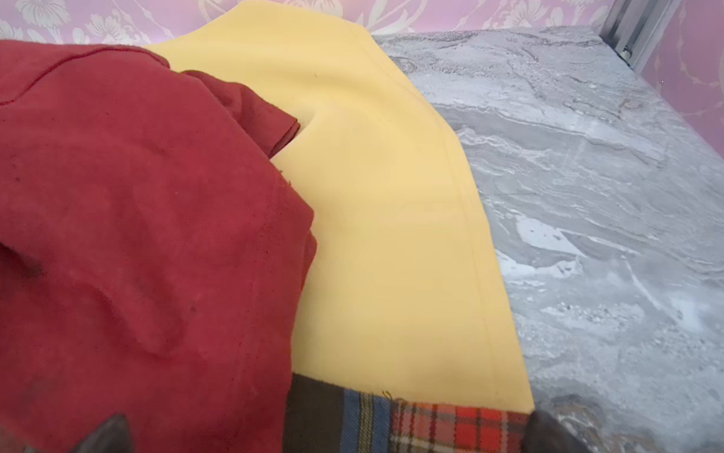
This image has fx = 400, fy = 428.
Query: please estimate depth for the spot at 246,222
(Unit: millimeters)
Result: 162 millimetres
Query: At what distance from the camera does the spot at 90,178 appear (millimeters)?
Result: 129 millimetres
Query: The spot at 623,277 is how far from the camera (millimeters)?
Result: 222 millimetres
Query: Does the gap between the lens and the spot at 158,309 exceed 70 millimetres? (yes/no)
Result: yes
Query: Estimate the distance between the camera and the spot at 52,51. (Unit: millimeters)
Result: 162 millimetres
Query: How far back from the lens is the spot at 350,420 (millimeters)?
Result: 162 millimetres
